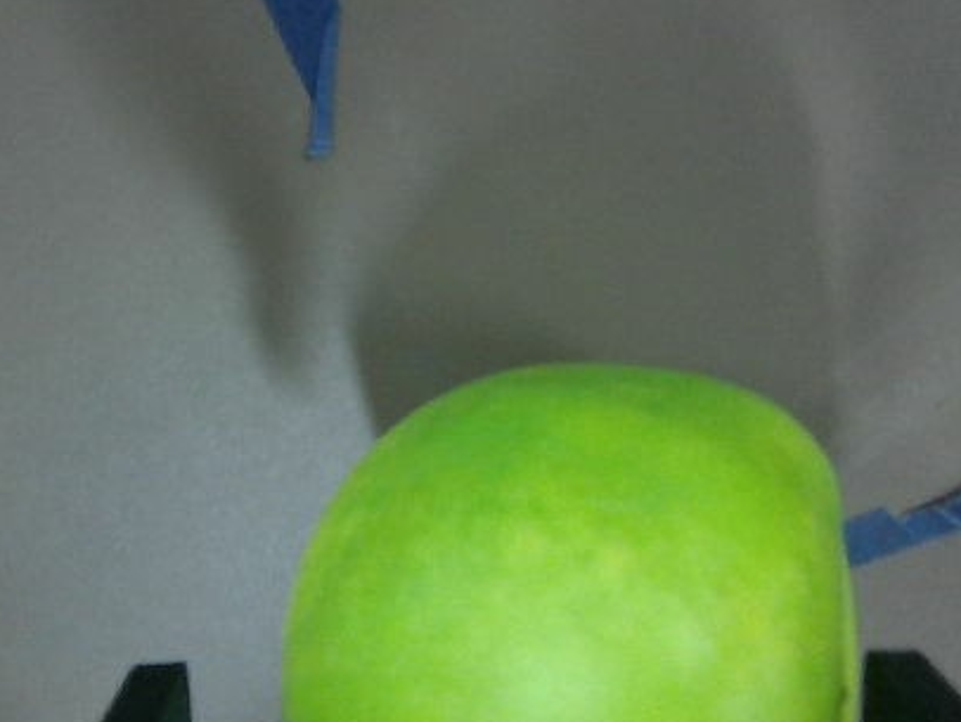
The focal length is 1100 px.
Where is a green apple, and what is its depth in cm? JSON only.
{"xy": [571, 616], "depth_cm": 11.8}
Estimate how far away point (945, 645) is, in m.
0.20
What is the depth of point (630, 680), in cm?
11.6
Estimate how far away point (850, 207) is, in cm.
16.7
